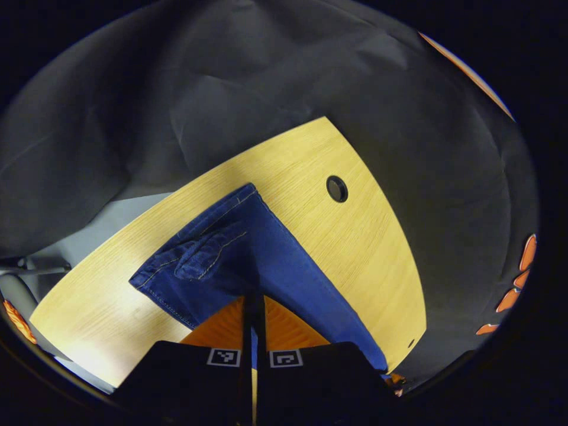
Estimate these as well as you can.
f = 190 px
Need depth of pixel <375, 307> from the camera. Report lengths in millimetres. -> Around 371 mm.
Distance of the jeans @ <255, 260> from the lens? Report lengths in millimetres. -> Looks like 243 mm.
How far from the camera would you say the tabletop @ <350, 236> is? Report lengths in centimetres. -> About 36.1 cm.
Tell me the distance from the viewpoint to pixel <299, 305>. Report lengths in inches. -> Somewhere near 10.4 in.
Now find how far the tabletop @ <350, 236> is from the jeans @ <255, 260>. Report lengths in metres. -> Approximately 0.208 m.
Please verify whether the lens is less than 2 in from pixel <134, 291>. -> no
